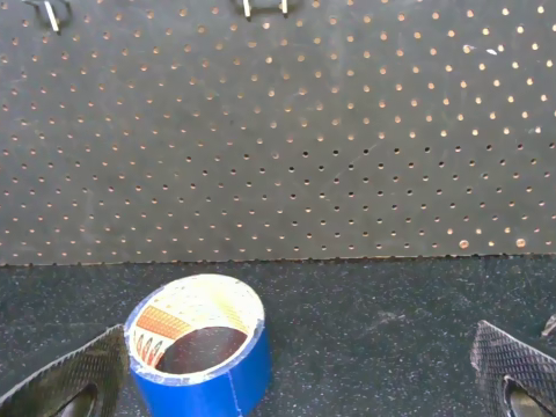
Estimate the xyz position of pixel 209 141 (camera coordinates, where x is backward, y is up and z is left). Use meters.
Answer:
(-0.334, 0.058, 0.059)

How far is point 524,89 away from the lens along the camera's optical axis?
28.7cm

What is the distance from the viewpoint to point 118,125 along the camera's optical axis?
33.9 cm

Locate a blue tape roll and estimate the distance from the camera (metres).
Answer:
(198,339), 0.296 metres

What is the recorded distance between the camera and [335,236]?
35.2 centimetres

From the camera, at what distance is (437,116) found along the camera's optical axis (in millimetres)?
302

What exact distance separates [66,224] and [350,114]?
0.953 feet

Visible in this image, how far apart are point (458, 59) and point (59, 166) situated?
0.356m

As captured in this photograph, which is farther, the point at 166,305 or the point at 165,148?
the point at 165,148

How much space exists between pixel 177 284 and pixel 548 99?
0.319 m

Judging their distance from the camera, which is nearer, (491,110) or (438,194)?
(491,110)

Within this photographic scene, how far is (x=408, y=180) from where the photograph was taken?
1.063ft

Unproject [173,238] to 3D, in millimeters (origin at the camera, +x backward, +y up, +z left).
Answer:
(-373, -29, 101)

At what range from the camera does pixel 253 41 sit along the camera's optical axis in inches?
11.83

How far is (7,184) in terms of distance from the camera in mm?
373

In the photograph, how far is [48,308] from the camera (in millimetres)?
344

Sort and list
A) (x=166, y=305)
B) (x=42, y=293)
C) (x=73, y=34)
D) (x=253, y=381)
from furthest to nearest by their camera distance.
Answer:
(x=42, y=293)
(x=73, y=34)
(x=166, y=305)
(x=253, y=381)

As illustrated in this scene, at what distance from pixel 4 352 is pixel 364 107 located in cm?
34.3
